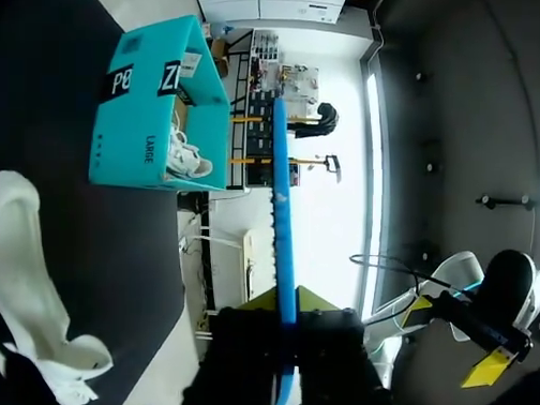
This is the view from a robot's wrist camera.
Looking through the camera, the teal shoebox seen at (143,116) is about 0.3 m away.
In this image, the depth of the surface at (176,338) is roughly 2.0 m.
The surface at (446,115) sits 2.2 m from the camera.
Seen from the camera, the surface at (219,62) lies at a depth of 2.7 m.
The vector from the surface at (220,29) to the teal shoebox seen at (143,116) has a length of 3.0 m.
In this image, the depth of the surface at (220,29) is roughly 2.3 m.
From the lens, the surface at (447,149) is about 2.3 m away.
The surface at (264,107) lies at roughly 2.7 m from the camera.
